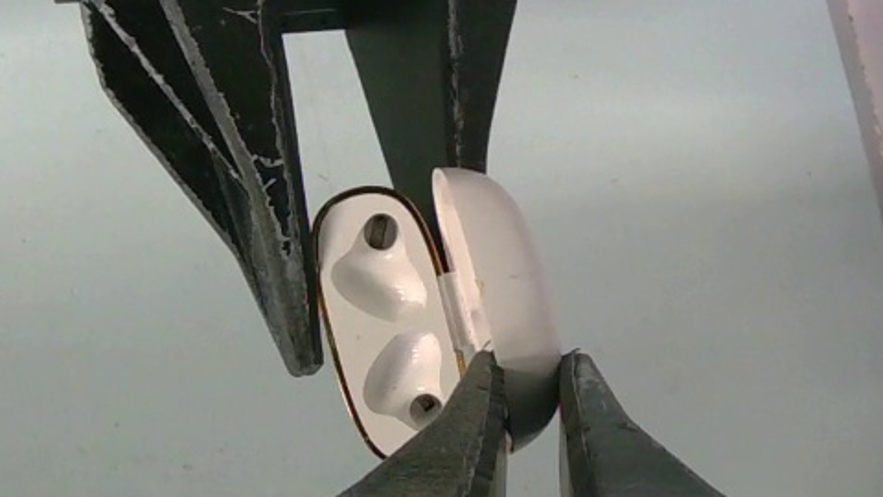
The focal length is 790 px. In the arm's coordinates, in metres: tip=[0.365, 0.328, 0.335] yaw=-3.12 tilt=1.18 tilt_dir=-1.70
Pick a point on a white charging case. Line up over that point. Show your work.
White charging case: pixel (425, 306)
Spot straight below the gripper: (535, 368)
Offset right in the picture ≈ -0.021 m
Offset up in the picture ≈ 0.010 m
Picture right, in the arm's axes = (cos(yaw), sin(yaw)) = (cos(-3.12), sin(-3.12)) = (-1.000, -0.022)
Picture up, in the arm's axes = (-sin(yaw), cos(yaw)) = (0.022, -1.000)
Move = offset right · picture right + offset up · picture up = -0.021 · (-1.000, -0.022) + 0.010 · (0.022, -1.000) = (0.021, -0.010) m
Target = tip + move = (0.365, 0.328) + (0.021, -0.010) = (0.386, 0.318) m
Length of the move = √(0.021² + (-0.010)²) = 0.023 m
Lined up before moving (within 0.02 m)? 0.023 ≥ 0.02, so no
